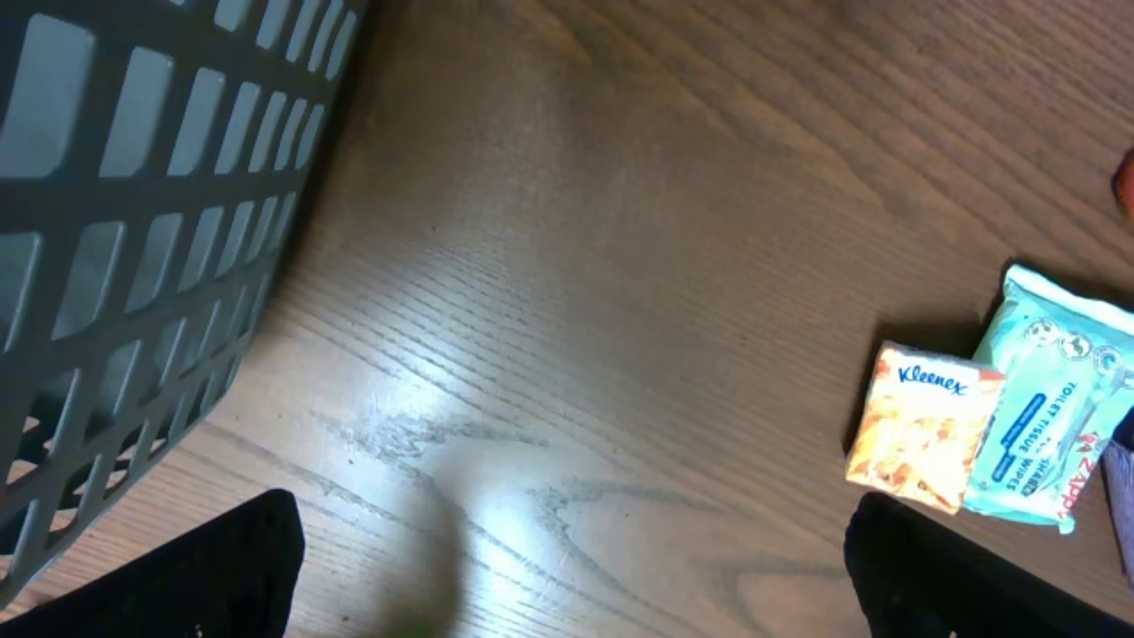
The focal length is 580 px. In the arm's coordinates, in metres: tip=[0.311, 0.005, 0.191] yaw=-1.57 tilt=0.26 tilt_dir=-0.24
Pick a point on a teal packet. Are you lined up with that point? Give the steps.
Teal packet: at (1056, 344)
Where the gripper would land: (544, 307)
Offset right in the picture ~ 0.248 m
Offset up in the picture ~ -0.013 m
Picture right, in the arm's axes = (cos(yaw), sin(yaw)) = (cos(-1.57), sin(-1.57)) = (0.001, -1.000)
Picture up, in the arm's axes = (-sin(yaw), cos(yaw)) = (1.000, 0.001)
Move = offset right * picture right + offset up * picture up = 0.248 * (0.001, -1.000) + (-0.013) * (1.000, 0.001) = (-0.013, -0.248) m
New position = tip + move = (0.311, 0.005) + (-0.013, -0.248) = (0.298, -0.243) m
Distance to move = sqrt((-0.013)**2 + (-0.248)**2) = 0.248 m
Lined up (within 0.02 m)? 0.248 >= 0.02, so no
